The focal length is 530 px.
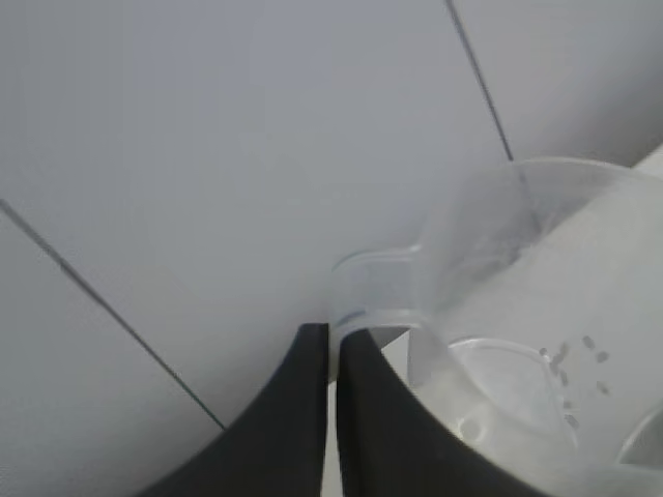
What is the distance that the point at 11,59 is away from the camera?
35.3 centimetres

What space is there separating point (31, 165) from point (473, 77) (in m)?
0.38

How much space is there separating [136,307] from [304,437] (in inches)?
16.07

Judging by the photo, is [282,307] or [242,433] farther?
[282,307]

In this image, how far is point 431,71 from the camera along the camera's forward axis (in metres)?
0.48

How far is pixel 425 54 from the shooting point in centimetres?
47.5

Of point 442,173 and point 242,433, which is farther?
point 442,173

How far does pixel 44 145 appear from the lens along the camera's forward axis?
1.239ft

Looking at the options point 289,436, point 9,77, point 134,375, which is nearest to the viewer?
point 289,436

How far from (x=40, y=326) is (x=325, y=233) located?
0.24 metres

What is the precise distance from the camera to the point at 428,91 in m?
0.49

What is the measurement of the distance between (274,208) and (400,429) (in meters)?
0.40

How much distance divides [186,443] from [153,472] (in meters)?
0.04

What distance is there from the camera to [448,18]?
1.545ft

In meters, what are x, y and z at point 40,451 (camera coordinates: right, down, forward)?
(-0.251, 0.184, 0.456)

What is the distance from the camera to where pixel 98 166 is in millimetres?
398

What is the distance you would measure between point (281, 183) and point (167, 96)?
0.12 m

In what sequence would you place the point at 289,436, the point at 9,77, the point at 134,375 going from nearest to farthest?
the point at 289,436, the point at 9,77, the point at 134,375

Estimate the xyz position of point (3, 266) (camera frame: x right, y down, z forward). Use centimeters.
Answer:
(-24.4, 2.3, 39.4)

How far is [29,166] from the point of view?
379 mm

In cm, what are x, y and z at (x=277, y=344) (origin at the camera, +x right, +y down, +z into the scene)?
(-5.9, 10.6, 51.9)

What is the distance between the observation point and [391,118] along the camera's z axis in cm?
48.4

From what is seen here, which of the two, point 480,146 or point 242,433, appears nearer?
point 242,433
